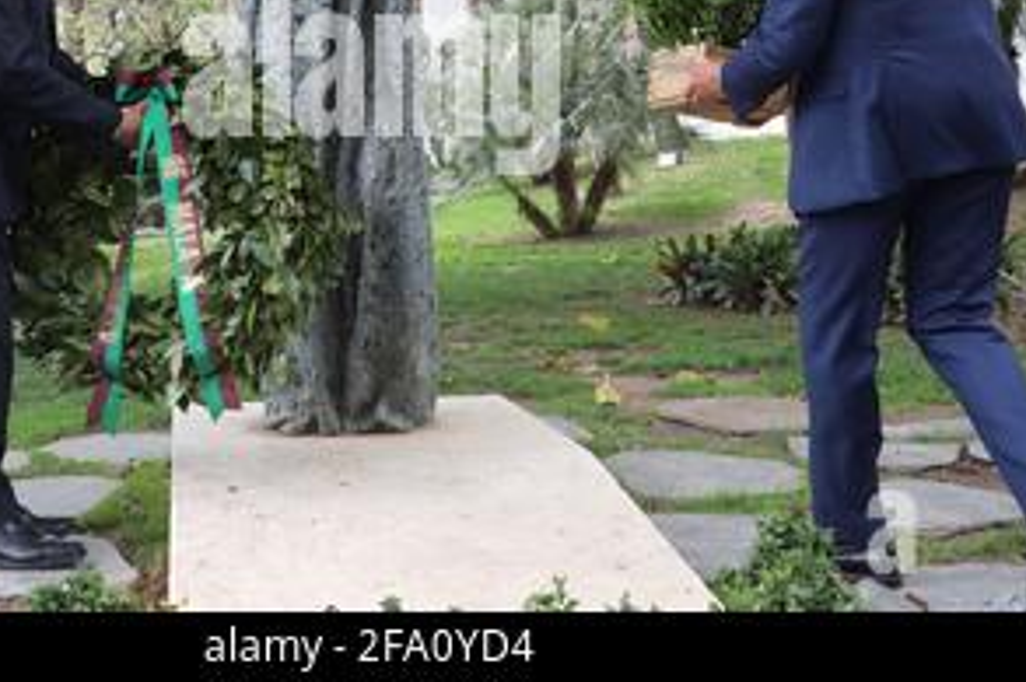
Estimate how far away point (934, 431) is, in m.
6.727
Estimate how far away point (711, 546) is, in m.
4.812
